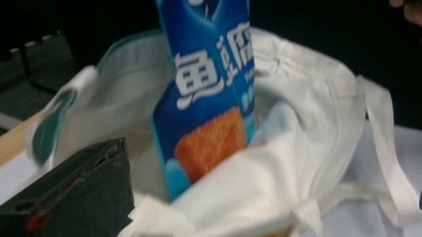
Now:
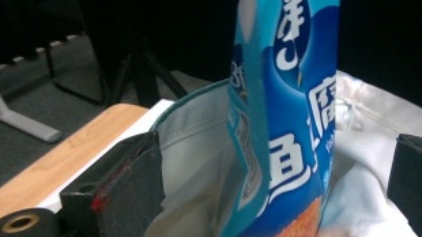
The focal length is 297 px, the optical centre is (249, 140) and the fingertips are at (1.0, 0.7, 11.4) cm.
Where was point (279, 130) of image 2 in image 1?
[193, 46]
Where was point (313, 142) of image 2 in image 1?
[230, 69]
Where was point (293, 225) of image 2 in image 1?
[215, 123]
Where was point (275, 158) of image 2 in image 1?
[194, 69]
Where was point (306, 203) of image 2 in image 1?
[224, 108]
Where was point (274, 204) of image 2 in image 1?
[197, 103]
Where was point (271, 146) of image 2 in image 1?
[188, 58]
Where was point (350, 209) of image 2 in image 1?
[270, 127]
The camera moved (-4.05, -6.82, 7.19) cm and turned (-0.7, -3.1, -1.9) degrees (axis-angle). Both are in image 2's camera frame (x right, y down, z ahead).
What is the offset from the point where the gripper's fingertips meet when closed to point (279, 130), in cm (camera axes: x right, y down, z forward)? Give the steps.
Same point in image 1: (193, 46)
Lens distortion: small
Without the rotation = (193, 46) rotated by (0.7, 3.1, 1.9) degrees = (212, 41)
Parallax in y = 41 - 130 = -89 px
Pixels from centre = 41 - 140 = -99 px
Depth = (focal length * move down - pixels from centre * move ahead) / parallax = (297 * (-6.82) - (-99) * 7.19) / (-89) = (-2025.54 - (-711.81)) / (-89) = -1313.73 / (-89) = 14.8 cm
Right of the camera = (x - centre x) * depth / focal length = (279 - 249) * 14.8 / 297 = 1.5 cm
Down from the camera = (y - centre y) * depth / focal length = (130 - 140) * 14.8 / 297 = -0.5 cm
From the fingertips = (right, down, depth) - fingertips = (1.5, -0.5, 14.8) - (1.0, 0.7, 11.4) = (0.5, -1.2, 3.4) cm
Between the fingers? no
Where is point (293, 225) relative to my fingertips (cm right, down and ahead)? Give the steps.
Same point in image 1: (215, 123)
Lens distortion: small
Without the rotation = (215, 123) rotated by (0.7, 3.1, 1.9) degrees = (232, 119)
Parallax in y = 119 - 225 = -106 px
Pixels from centre = 119 - 140 = -21 px
Depth = (focal length * move down - pixels from centre * move ahead) / parallax = (297 * (-6.82) - (-21) * 7.19) / (-106) = (-2025.54 - (-150.99)) / (-106) = -1874.55 / (-106) = 17.7 cm
Right of the camera = (x - centre x) * depth / focal length = (293 - 249) * 17.7 / 297 = 2.6 cm
Down from the camera = (y - centre y) * depth / focal length = (225 - 140) * 17.7 / 297 = 5.1 cm
From the fingertips = (right, down, depth) - fingertips = (2.6, 5.1, 17.7) - (1.0, 0.7, 11.4) = (1.6, 4.4, 6.3) cm
Between the fingers? no
